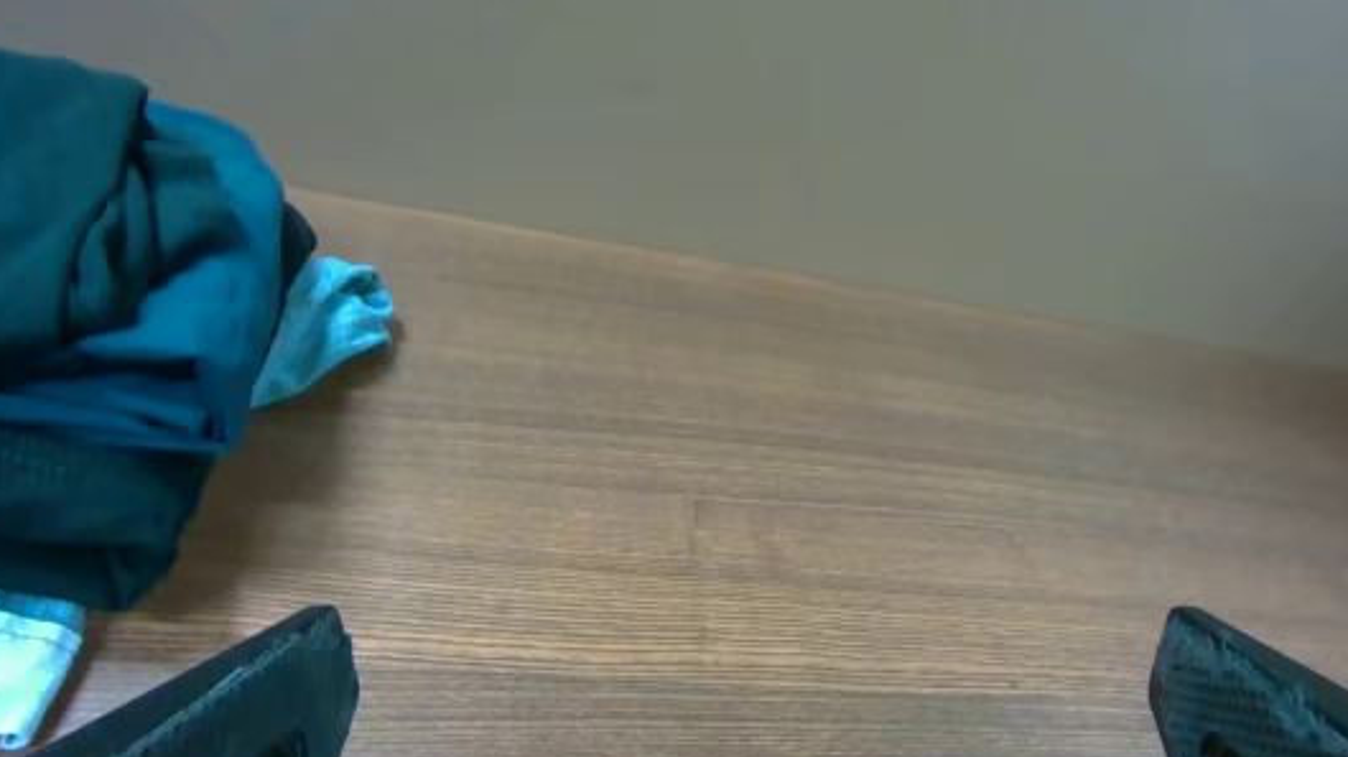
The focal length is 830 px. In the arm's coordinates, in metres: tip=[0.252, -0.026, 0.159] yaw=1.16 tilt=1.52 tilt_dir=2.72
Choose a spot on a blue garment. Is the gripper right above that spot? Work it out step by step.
Blue garment: at (143, 388)
Going straight down, the gripper lands: below the picture
Offset right in the picture ~ -0.168 m
Offset up in the picture ~ 0.148 m
Picture right, in the arm's axes = (cos(yaw), sin(yaw)) = (cos(1.16), sin(1.16)) = (0.399, 0.917)
Picture up, in the arm's axes = (-sin(yaw), cos(yaw)) = (-0.917, 0.399)
Move = offset right * picture right + offset up * picture up = -0.168 * (0.399, 0.917) + 0.148 * (-0.917, 0.399) = (-0.203, -0.095) m
Goal = tip + move = (0.252, -0.026) + (-0.203, -0.095) = (0.049, -0.121) m
Length of the move = sqrt((-0.203)**2 + (-0.095)**2) = 0.224 m
Lined up (within 0.02 m)? 0.224 >= 0.02, so no
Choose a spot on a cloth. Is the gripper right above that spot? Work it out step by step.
Cloth: at (337, 304)
Going straight down, the gripper lands: below the picture
Offset right in the picture ~ -0.170 m
Offset up in the picture ~ 0.288 m
Picture right, in the arm's axes = (cos(yaw), sin(yaw)) = (cos(1.16), sin(1.16)) = (0.399, 0.917)
Picture up, in the arm's axes = (-sin(yaw), cos(yaw)) = (-0.917, 0.399)
Move = offset right * picture right + offset up * picture up = -0.170 * (0.399, 0.917) + 0.288 * (-0.917, 0.399) = (-0.332, -0.041) m
Goal = tip + move = (0.252, -0.026) + (-0.332, -0.041) = (-0.080, -0.067) m
Length of the move = sqrt((-0.332)**2 + (-0.041)**2) = 0.335 m
Lined up (within 0.02 m)? 0.335 >= 0.02, so no
